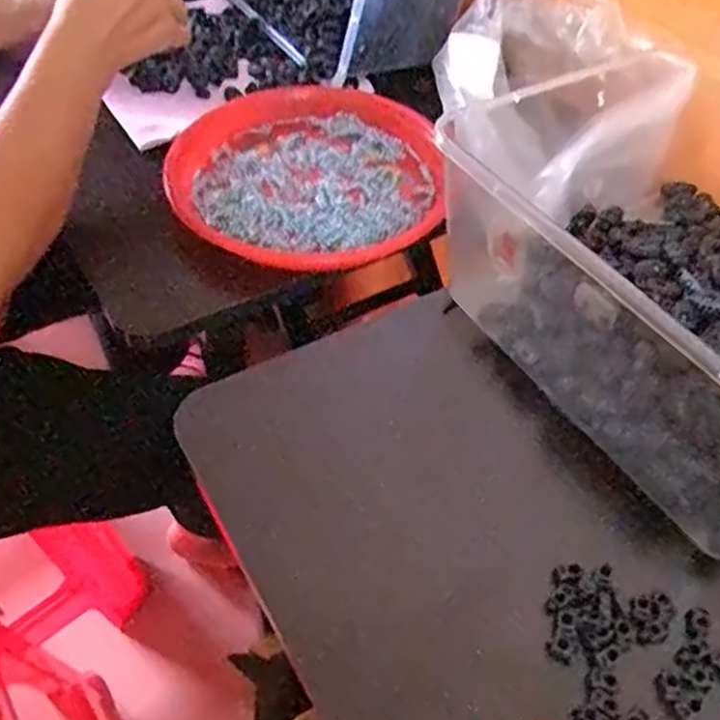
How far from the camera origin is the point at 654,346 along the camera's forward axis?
1.427 ft

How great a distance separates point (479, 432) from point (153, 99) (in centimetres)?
46.7

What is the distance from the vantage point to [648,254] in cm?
51.0

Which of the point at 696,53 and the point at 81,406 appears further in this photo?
the point at 81,406

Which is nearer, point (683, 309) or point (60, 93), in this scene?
point (683, 309)

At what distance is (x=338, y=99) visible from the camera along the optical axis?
0.705 m

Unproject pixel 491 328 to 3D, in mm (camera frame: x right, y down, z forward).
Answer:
(92, -22, 504)

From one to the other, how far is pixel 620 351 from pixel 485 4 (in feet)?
1.248

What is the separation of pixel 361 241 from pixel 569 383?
8.18 inches

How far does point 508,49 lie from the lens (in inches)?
27.60

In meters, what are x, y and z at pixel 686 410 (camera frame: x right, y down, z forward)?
(0.190, 0.029, 0.420)

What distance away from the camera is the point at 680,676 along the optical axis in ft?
1.213

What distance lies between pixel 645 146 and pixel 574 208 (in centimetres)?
8.1

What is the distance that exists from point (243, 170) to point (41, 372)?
0.264 metres

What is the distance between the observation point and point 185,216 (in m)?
0.587

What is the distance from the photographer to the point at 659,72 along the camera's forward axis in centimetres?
55.1

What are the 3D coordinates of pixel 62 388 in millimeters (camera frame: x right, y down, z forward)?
(-286, 28, 692)

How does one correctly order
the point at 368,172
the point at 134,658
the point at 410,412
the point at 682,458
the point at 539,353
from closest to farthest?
the point at 682,458 → the point at 539,353 → the point at 410,412 → the point at 368,172 → the point at 134,658

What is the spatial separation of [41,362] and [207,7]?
0.478 metres

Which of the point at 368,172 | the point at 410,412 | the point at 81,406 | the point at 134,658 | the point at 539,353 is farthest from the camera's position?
the point at 134,658

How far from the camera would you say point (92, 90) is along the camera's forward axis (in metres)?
0.581

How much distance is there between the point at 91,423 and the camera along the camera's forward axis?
73.4cm

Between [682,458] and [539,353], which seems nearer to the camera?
[682,458]
